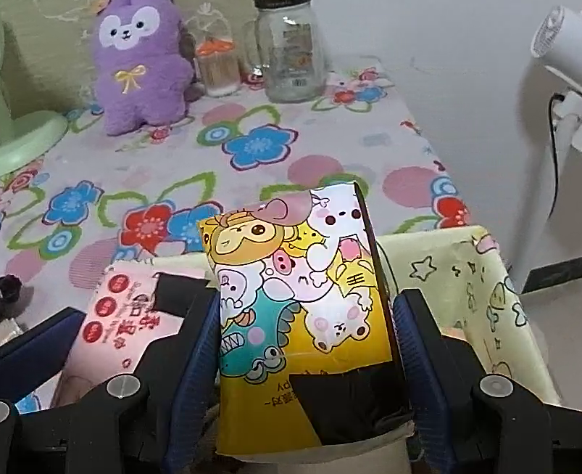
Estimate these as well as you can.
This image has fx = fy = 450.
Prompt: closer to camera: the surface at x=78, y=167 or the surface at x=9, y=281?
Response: the surface at x=9, y=281

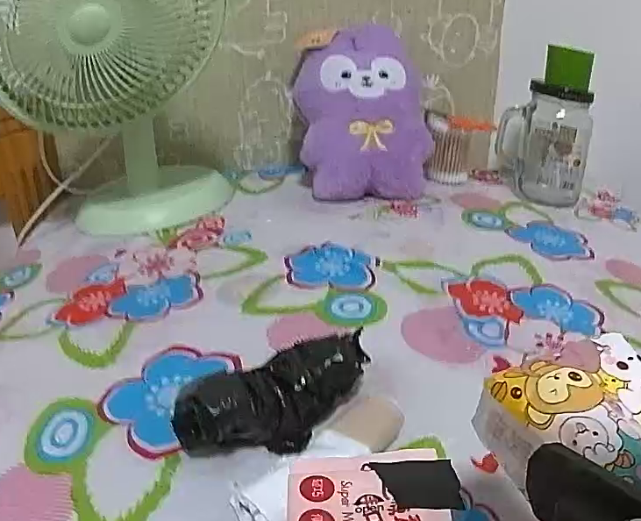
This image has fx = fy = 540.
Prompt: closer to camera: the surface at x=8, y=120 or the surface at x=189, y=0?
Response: the surface at x=189, y=0

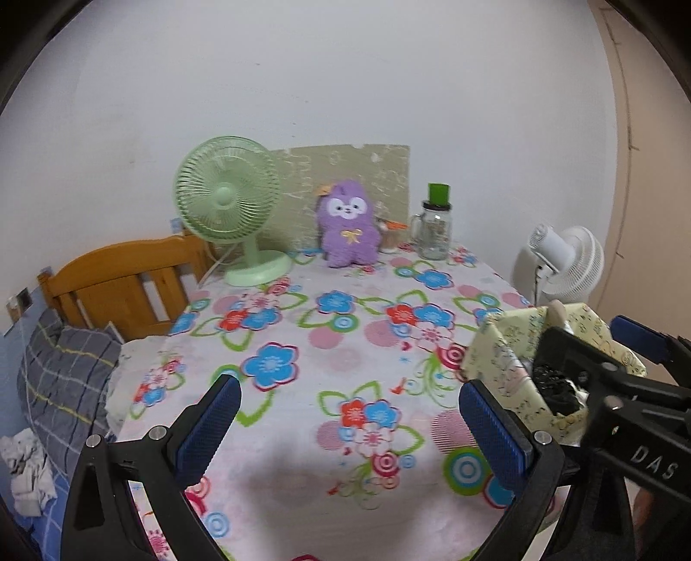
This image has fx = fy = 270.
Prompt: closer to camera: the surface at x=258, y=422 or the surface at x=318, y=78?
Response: the surface at x=258, y=422

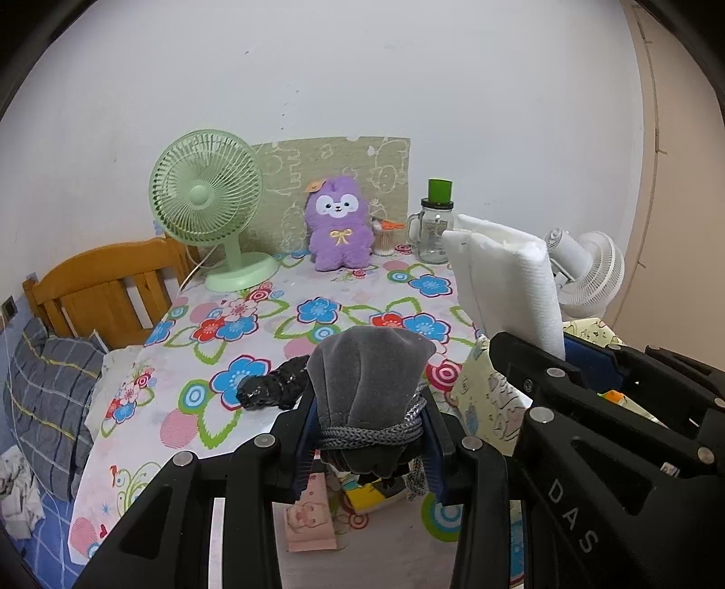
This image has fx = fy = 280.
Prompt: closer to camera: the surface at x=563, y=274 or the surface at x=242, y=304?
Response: the surface at x=242, y=304

